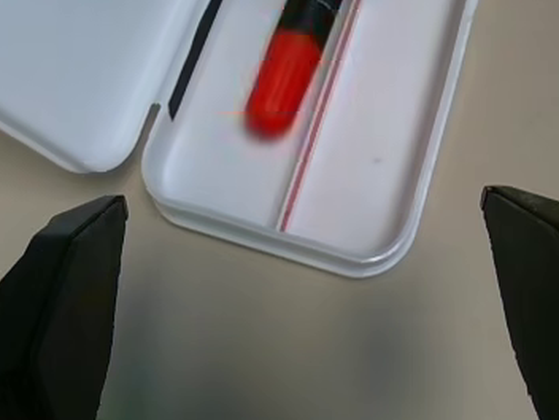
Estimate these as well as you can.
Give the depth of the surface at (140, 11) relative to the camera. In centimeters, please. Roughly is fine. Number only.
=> 20
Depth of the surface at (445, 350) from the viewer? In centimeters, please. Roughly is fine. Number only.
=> 18
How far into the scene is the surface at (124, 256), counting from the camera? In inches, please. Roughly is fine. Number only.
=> 8
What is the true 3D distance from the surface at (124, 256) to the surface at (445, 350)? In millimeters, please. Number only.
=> 100
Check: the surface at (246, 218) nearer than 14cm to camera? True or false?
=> False.
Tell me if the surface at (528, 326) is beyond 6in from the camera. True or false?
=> False.
